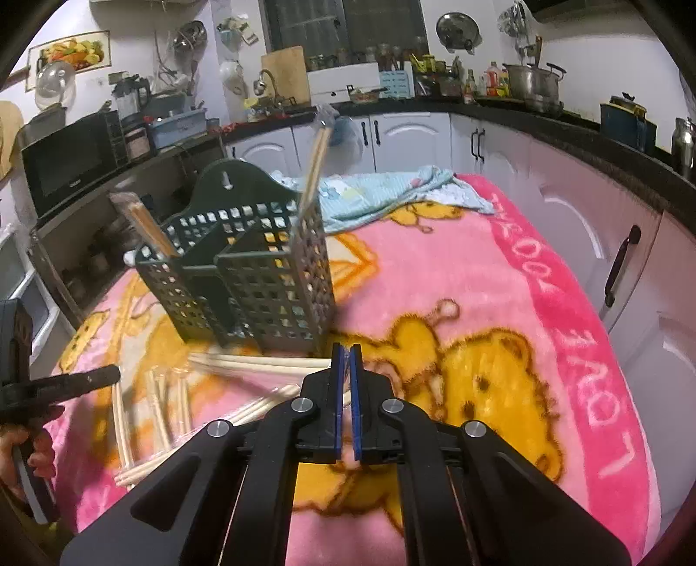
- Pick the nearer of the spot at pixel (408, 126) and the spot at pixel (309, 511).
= spot at pixel (309, 511)
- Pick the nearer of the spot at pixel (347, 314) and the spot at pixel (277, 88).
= spot at pixel (347, 314)
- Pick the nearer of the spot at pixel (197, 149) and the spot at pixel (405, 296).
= spot at pixel (405, 296)
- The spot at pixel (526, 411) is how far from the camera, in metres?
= 0.152
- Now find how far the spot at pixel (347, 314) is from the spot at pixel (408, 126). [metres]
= 1.236
